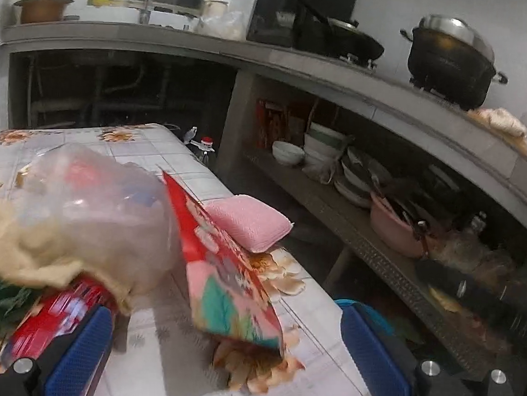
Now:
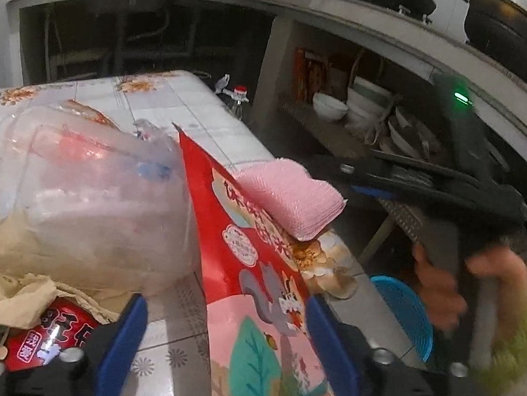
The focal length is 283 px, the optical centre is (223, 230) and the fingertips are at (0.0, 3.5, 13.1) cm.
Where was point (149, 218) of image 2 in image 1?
[143, 228]
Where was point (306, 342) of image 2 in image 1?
[258, 308]
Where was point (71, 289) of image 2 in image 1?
[92, 266]
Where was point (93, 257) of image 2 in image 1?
[104, 251]
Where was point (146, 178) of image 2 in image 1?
[140, 201]
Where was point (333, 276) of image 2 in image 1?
[283, 279]
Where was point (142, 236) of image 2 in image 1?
[139, 240]
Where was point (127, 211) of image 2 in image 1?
[128, 221]
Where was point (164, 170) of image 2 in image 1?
[152, 197]
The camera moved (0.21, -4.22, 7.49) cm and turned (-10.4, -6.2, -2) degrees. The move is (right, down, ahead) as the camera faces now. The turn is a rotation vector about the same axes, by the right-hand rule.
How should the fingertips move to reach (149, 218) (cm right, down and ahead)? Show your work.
In image 1: (143, 228)
Lens distortion: small
Corrected for the turn = (143, 228) rotated by (10.4, 6.2, 2) degrees = (175, 174)
Shift in y = 174 - 218 = -44 px
Pixels from centre = 174 - 230 = -56 px
Depth = (focal length · move down - pixels from centre · move ahead) / shift = (283 · (-4.22) - (-56) · 7.49) / (-44) = (-1194.26 - (-419.44)) / (-44) = -774.82 / (-44) = 17.6 cm
Right of the camera = (x - centre x) · depth / focal length = (149 - 223) · 17.6 / 283 = -4.6 cm
Down from the camera = (y - centre y) · depth / focal length = (218 - 230) · 17.6 / 283 = -0.7 cm
From the fingertips = (right, down, depth) - fingertips = (-4.6, -0.7, 17.6) - (0.0, 3.5, 13.1) = (-4.6, -4.2, 4.5) cm
Between the fingers? no
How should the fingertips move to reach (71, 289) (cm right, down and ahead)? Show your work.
In image 1: (92, 266)
Lens distortion: large, but it has little effect on this depth
Corrected for the turn = (92, 266) rotated by (10.4, 6.2, 2) degrees = (128, 210)
Shift in y = 210 - 289 = -79 px
Pixels from centre = 210 - 230 = -20 px
Depth = (focal length · move down - pixels from centre · move ahead) / shift = (283 · (-4.22) - (-20) · 7.49) / (-79) = (-1194.26 - (-149.8)) / (-79) = -1044.46 / (-79) = 13.2 cm
Right of the camera ≈ -8.0 cm
Down from the camera ≈ 3.1 cm
From the fingertips = (right, down, depth) - fingertips = (-8.0, 3.1, 13.2) - (0.0, 3.5, 13.1) = (-8.0, -0.4, 0.1) cm
Between the fingers? no
